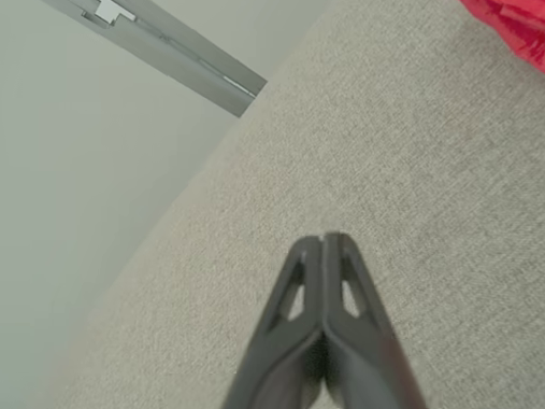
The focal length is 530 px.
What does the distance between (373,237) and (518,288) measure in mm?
72

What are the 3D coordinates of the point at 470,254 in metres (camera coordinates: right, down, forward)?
(0.068, 0.017, 0.179)

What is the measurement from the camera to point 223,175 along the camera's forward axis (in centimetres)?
39.3

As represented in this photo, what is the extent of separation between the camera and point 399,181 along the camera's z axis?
0.738ft

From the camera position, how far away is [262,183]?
33.1cm

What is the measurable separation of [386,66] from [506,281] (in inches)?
5.79

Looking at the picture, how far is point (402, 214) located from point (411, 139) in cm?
3.7

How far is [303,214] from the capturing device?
0.902 feet

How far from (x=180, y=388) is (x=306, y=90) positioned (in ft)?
0.641

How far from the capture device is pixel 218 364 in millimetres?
278

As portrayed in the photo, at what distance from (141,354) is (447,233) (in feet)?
0.834

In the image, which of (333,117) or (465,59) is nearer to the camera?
(465,59)

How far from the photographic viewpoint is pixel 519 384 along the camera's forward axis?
148mm

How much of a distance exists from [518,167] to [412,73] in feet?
0.297

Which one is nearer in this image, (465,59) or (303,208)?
(465,59)

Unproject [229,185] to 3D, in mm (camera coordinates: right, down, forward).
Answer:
(-30, -13, 377)

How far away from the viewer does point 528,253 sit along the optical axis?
0.162m

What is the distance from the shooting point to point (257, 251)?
29.6cm

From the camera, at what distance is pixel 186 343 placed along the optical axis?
319 mm

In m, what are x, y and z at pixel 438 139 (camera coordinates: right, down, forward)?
(0.069, -0.027, 0.216)
